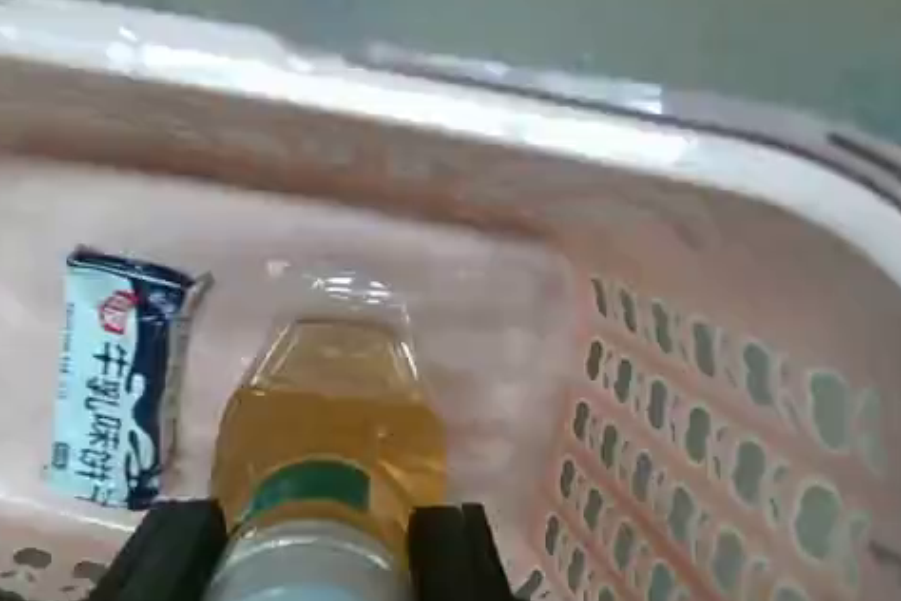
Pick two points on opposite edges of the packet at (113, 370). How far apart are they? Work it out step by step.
Actual size: about 8.9 cm
Opposite edges: (84, 499), (139, 262)
Size in pixels = sqrt((139 - 84)^2 + (499 - 262)^2) = 243 px
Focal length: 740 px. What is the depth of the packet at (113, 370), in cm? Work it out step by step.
Depth = focal length * actual size / size in pixels = 740 * 8.9 / 243 = 27.1 cm
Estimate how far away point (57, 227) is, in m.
0.270
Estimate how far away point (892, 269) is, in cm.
10.1
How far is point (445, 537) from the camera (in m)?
0.128
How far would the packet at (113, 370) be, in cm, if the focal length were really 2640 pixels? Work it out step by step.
Depth = focal length * actual size / size in pixels = 2640 * 8.9 / 243 = 96.7 cm
